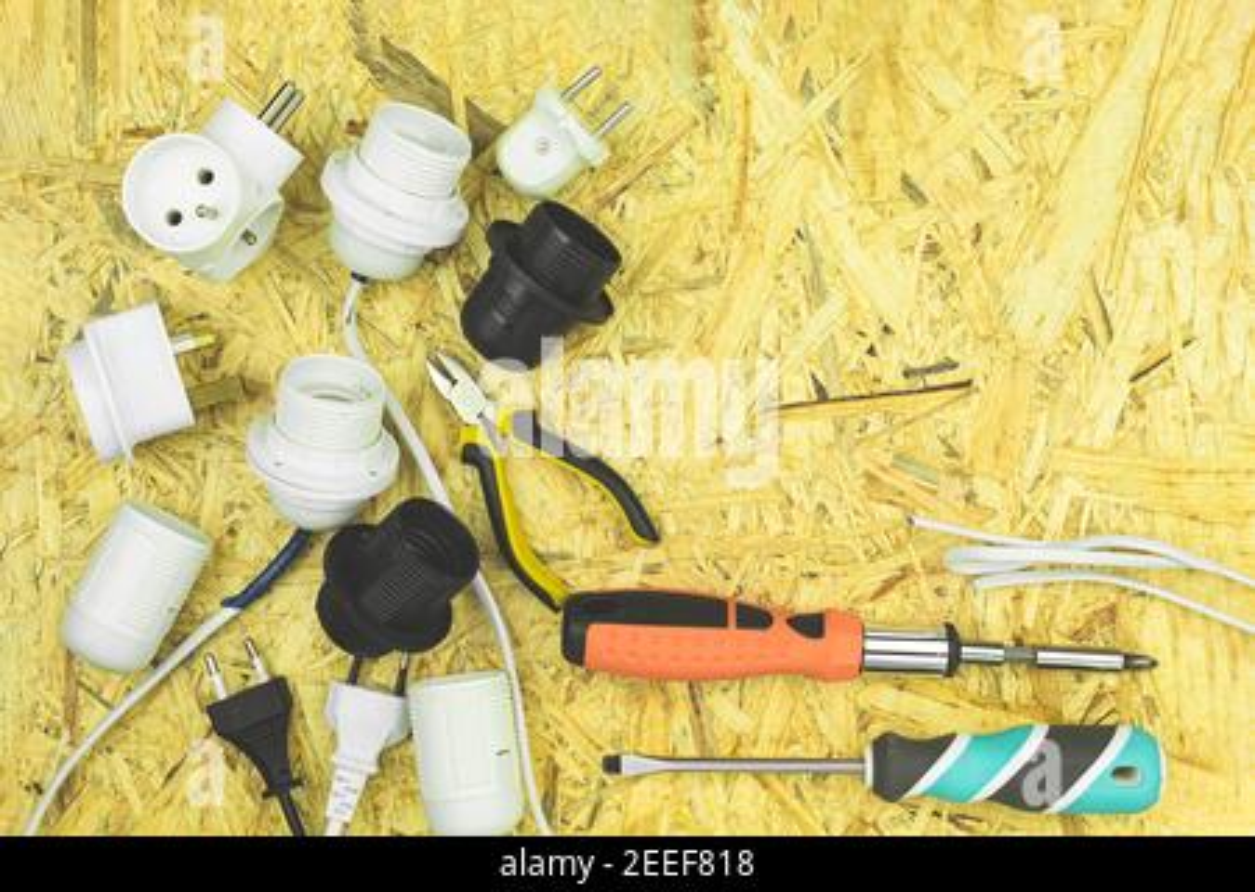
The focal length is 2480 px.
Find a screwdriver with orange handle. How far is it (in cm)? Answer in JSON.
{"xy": [776, 639], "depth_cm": 93.5}
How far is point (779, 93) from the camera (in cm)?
97.7
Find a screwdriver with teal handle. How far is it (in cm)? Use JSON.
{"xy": [977, 765], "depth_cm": 92.3}
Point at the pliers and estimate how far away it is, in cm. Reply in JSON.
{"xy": [497, 483], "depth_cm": 95.2}
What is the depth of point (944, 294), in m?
0.971
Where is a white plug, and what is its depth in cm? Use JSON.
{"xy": [216, 188], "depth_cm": 92.5}
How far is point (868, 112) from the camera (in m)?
0.976
